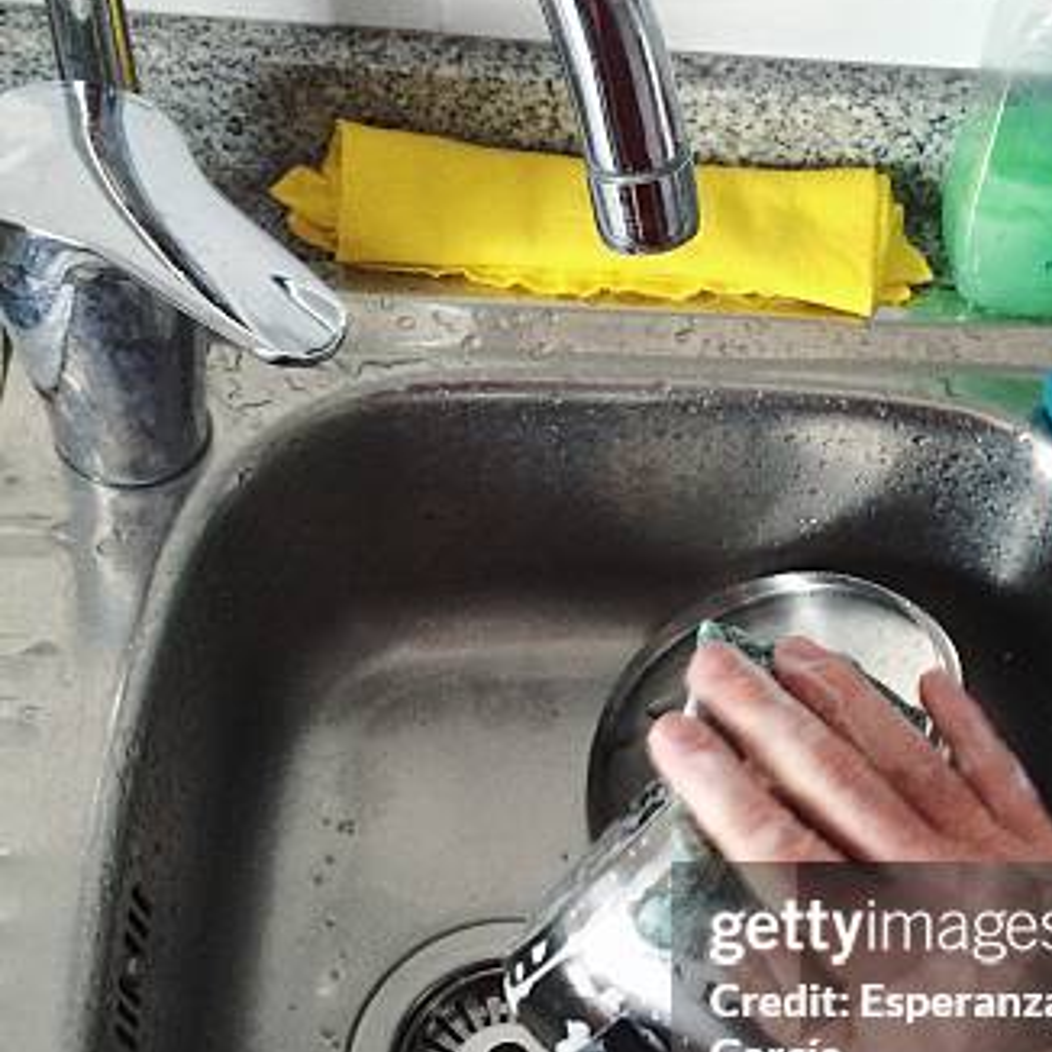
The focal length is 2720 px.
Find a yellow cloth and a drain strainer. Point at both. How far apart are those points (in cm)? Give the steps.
Yellow cloth: at (563, 237), depth ≈ 95.7 cm
Drain strainer: at (443, 1043), depth ≈ 92.6 cm
Gap in the image plane ≈ 28.2 cm
Depth gap = 95.7 - 92.6 = 3.1 cm
Distance = √(gap in the image plane² + depth gap²) = √(28.2² + 3.1²) = 28.4 cm
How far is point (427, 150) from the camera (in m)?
0.95
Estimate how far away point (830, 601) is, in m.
0.98
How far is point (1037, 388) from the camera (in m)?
0.96
